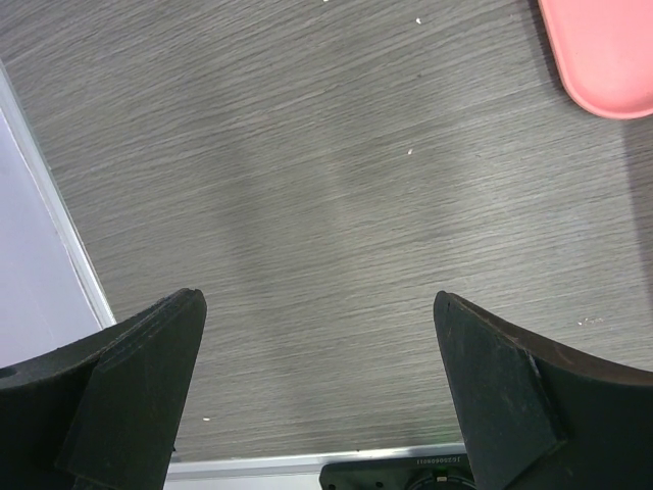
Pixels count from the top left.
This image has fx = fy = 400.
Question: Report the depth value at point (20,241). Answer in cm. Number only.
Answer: 34.9

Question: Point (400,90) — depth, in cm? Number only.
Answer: 23.7

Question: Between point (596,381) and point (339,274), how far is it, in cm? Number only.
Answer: 21.9

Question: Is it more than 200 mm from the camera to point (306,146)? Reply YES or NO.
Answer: YES

